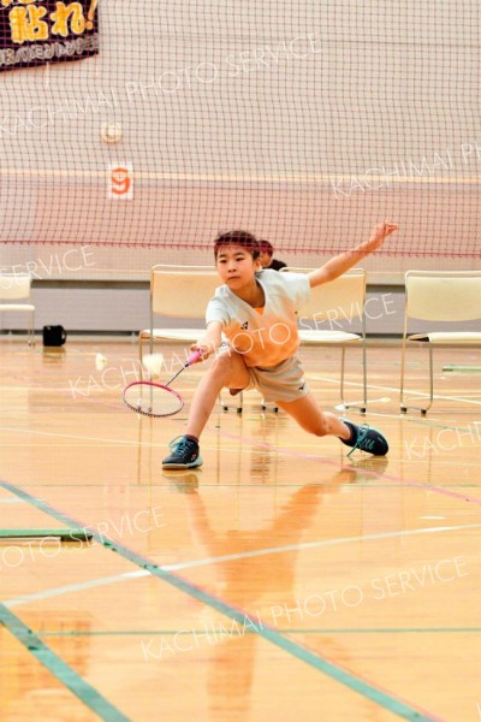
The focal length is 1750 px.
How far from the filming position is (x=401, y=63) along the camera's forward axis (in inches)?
895

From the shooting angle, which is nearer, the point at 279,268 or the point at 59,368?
the point at 279,268

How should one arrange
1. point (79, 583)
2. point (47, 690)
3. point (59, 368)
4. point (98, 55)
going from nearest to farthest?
point (47, 690) → point (79, 583) → point (59, 368) → point (98, 55)

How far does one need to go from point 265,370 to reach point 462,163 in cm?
1542

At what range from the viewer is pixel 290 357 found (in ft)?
29.1

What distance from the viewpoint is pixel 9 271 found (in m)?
25.4

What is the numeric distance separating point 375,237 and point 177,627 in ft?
13.1

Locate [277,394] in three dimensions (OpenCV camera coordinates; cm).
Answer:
(19, 17, 886)

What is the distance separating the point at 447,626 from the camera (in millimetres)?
4508

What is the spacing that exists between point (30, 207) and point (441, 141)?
590 cm

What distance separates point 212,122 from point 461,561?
19.3m

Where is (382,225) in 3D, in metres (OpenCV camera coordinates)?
(0.66, -0.63, 8.15)

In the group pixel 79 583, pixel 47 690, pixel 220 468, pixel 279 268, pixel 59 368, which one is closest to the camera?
pixel 47 690

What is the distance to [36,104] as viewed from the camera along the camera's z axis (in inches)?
933

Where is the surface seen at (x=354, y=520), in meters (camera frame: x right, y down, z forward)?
(0.43, 0.60, 6.63)

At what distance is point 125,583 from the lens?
5.09 meters

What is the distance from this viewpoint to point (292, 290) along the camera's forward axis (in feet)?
28.4

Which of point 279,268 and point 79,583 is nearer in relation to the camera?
point 79,583

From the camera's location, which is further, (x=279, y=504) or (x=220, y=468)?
(x=220, y=468)

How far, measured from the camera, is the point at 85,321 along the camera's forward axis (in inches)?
1022

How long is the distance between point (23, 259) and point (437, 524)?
19.5 meters

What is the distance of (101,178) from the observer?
24714 millimetres

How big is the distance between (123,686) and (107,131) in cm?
2097
